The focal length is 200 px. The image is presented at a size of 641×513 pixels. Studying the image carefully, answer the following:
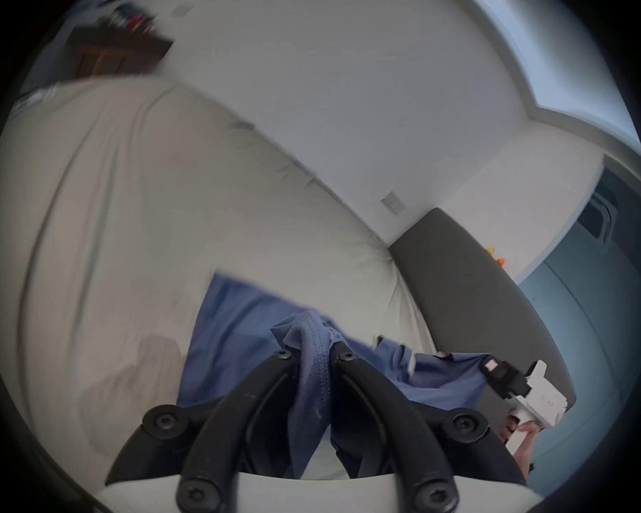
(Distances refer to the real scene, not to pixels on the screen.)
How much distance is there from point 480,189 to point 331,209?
1105 millimetres

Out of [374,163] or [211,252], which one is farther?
[374,163]

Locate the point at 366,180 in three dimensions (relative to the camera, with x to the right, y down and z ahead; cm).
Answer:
(30.4, -50.7, 122.3)

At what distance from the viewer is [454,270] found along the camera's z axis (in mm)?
906

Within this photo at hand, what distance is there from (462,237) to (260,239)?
1.094 m

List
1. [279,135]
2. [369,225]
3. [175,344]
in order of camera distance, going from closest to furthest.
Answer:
1. [175,344]
2. [279,135]
3. [369,225]

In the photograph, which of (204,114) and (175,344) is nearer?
(175,344)

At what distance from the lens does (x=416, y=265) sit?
1152 millimetres

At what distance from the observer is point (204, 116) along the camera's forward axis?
0.612 meters

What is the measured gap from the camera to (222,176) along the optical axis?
461 mm

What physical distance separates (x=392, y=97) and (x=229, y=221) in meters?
1.195

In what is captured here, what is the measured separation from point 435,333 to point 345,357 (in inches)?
38.28

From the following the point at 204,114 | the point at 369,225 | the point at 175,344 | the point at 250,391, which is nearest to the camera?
the point at 250,391

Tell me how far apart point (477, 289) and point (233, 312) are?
0.996 m

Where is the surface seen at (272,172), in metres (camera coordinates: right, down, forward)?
(-0.194, -0.338, 0.734)

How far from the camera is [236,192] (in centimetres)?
47.0

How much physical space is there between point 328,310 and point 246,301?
214mm

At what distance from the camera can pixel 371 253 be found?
3.289 feet

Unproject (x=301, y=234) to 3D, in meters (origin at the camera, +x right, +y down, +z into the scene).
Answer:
(-0.056, -0.067, 0.588)

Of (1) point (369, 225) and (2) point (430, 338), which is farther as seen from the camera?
(1) point (369, 225)

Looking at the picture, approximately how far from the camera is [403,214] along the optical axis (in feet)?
4.486

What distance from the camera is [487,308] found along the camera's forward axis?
2.132 ft

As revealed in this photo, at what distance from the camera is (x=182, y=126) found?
0.449 m
